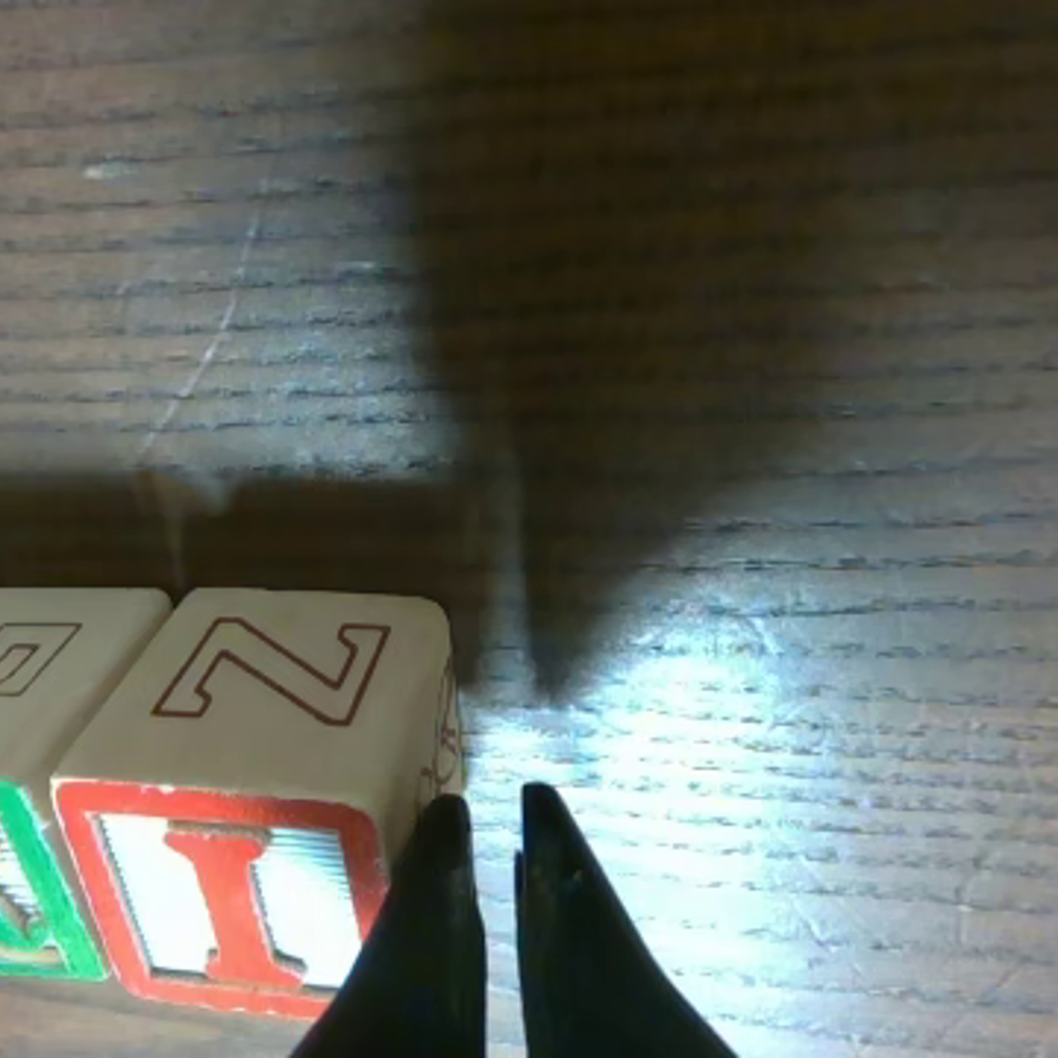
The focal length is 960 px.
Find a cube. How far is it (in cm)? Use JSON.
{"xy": [260, 762], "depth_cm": 8.0}
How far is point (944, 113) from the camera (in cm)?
7.2
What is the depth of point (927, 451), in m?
0.09
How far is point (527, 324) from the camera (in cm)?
8.5
